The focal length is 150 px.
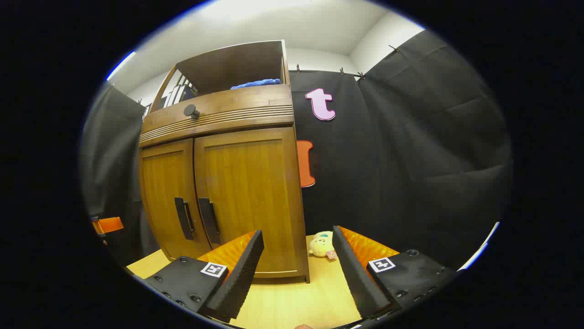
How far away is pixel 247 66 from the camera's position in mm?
580

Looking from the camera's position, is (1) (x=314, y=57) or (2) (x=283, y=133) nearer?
(2) (x=283, y=133)

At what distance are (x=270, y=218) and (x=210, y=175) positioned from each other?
208 millimetres

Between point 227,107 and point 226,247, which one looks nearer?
point 226,247

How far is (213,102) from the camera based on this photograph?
1.182 feet

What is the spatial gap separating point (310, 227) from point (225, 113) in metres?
1.002

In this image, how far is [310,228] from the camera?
39.82 inches

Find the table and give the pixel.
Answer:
(292, 301)

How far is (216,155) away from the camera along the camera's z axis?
13.84 inches

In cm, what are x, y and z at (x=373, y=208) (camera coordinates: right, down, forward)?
(62.9, 35.7, 97.5)

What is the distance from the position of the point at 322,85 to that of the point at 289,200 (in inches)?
46.74

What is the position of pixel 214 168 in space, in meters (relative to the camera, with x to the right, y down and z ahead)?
(-0.209, 0.001, 0.351)

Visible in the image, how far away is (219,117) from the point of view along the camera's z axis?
355 mm

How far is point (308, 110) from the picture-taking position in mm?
1042

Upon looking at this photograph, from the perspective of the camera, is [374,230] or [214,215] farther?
[374,230]

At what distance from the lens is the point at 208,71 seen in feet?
1.791

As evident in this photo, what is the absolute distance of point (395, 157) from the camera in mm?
844

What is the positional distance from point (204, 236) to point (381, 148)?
1210 mm

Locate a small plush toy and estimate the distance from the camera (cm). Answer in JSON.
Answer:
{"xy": [320, 244], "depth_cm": 66.3}
